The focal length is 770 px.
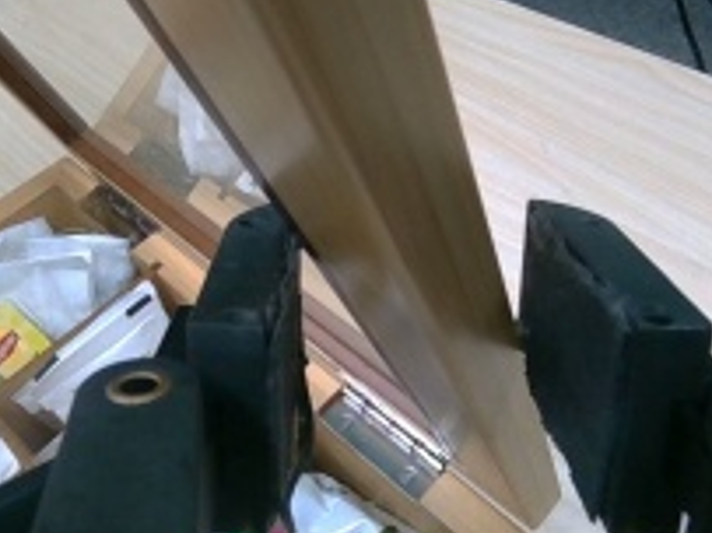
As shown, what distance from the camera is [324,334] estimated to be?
231 mm

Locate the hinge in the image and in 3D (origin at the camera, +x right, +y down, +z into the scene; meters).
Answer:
(387, 422), at (0.009, 0.044, 0.221)

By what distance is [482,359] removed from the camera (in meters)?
0.105

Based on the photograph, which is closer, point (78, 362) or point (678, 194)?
point (78, 362)

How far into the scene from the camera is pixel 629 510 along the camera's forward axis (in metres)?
0.081

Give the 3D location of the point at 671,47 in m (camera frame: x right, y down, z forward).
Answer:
(0.577, -0.401, 1.371)

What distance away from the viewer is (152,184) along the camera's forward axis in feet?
0.893

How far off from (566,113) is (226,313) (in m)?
0.357

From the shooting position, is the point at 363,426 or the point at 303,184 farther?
the point at 363,426

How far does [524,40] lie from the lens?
44.1 centimetres

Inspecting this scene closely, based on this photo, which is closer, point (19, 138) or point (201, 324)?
point (201, 324)

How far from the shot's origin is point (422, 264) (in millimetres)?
81

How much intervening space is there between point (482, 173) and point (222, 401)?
12.56 inches

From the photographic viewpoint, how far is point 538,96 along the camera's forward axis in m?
0.410

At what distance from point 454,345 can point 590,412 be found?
0.019 meters

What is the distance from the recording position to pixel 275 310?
3.08 inches

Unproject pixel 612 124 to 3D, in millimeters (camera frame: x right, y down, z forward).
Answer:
(132, -73, 390)

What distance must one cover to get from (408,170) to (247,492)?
0.119 ft
